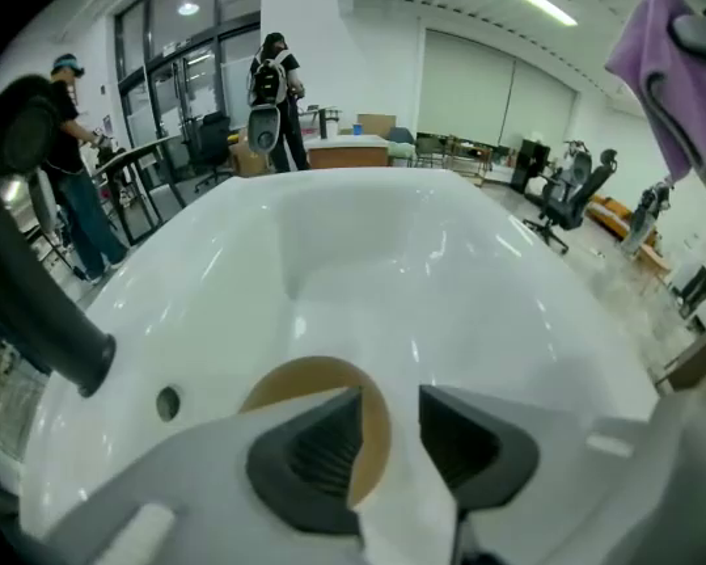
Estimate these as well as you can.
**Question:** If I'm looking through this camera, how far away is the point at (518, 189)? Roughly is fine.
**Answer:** 3.0 m

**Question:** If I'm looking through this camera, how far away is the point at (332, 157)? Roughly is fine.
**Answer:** 0.9 m

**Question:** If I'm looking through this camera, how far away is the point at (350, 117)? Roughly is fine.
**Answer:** 2.7 m

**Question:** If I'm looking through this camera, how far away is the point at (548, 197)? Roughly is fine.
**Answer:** 1.3 m

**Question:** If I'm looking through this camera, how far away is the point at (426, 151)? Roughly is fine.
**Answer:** 3.0 m

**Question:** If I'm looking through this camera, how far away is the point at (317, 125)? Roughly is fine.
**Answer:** 2.5 m

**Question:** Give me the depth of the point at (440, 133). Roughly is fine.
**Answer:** 2.9 m

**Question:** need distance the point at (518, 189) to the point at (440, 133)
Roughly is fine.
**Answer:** 2.0 m

